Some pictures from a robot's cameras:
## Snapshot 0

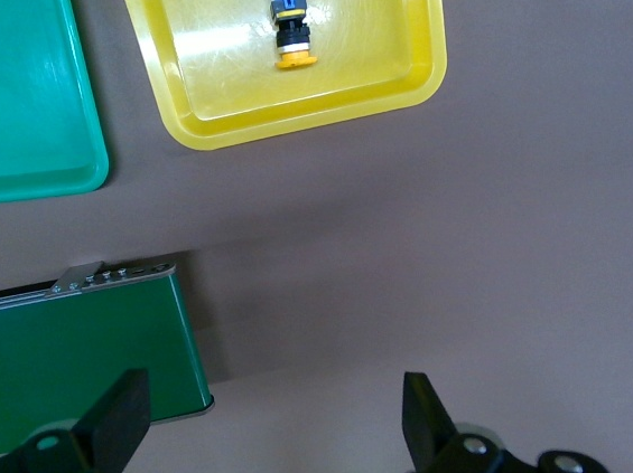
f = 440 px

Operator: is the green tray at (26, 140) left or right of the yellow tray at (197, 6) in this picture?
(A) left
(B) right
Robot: A
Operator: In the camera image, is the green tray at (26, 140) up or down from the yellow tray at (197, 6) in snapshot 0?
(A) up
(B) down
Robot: B
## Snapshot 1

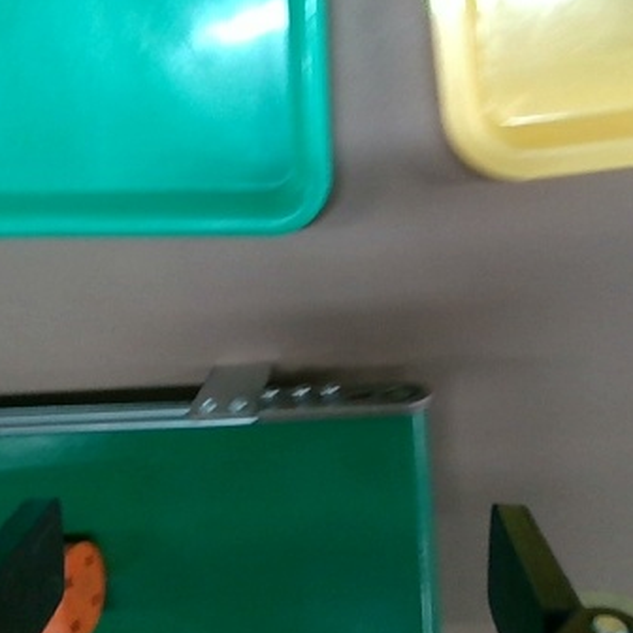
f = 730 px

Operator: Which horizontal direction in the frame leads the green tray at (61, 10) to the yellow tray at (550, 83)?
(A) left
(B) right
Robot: B
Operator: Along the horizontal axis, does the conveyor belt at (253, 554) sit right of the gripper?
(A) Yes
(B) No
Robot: B
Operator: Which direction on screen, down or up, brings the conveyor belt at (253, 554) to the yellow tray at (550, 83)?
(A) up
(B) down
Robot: A
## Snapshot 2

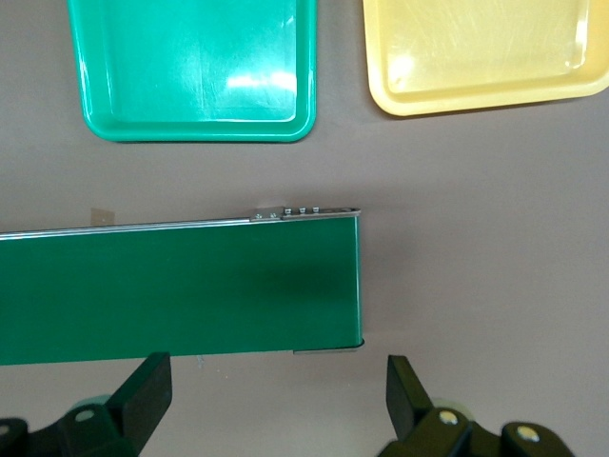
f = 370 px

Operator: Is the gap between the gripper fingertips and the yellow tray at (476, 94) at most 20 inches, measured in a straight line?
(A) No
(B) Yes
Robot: B
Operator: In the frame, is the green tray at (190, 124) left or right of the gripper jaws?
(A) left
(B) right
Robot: A
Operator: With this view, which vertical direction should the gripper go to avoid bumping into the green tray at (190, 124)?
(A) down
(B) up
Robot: A
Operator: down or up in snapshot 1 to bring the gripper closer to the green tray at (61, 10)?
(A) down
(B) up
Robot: B
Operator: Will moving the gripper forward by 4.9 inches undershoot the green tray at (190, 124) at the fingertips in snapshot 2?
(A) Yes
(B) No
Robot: A
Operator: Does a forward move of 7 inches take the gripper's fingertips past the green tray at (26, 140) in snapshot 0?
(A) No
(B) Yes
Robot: A
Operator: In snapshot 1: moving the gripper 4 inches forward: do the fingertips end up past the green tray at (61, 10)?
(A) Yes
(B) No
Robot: B
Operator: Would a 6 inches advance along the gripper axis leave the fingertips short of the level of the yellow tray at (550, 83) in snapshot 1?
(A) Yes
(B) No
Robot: A
